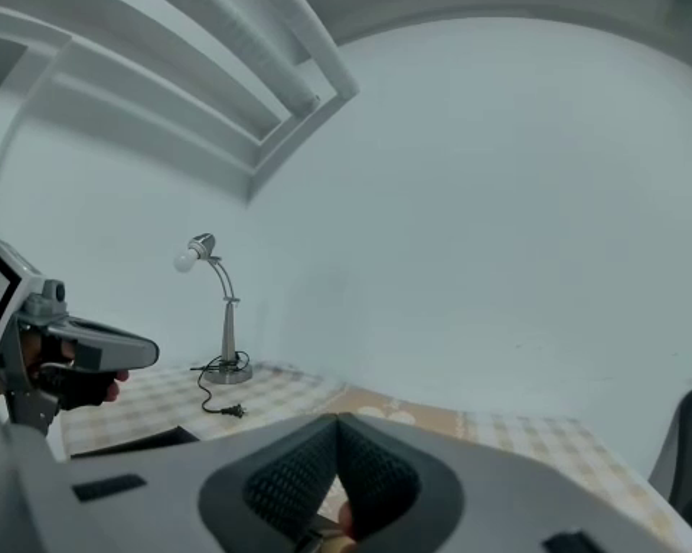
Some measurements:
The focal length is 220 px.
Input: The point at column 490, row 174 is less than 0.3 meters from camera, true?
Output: nope
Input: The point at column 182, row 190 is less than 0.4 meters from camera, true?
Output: nope
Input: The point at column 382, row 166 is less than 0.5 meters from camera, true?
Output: nope
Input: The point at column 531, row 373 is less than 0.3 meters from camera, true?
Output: nope
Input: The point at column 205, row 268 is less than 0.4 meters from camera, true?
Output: nope
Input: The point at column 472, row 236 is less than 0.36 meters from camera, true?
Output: nope
